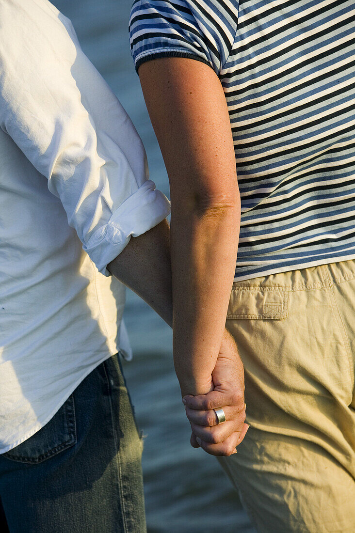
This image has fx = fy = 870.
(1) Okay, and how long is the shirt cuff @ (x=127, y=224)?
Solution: Around 128 millimetres
